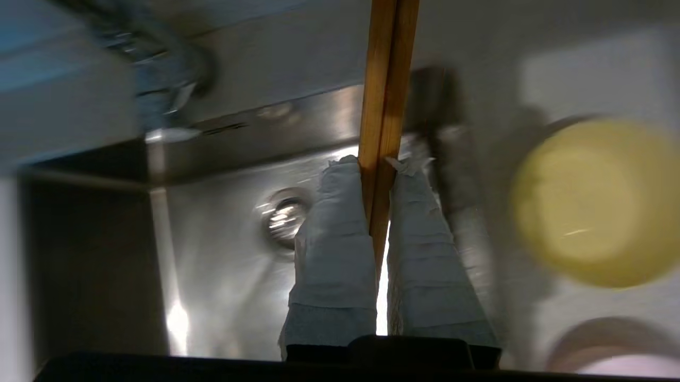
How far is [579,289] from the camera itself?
0.293m

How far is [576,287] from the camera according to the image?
29.3cm

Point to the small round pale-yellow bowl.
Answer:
(589, 203)
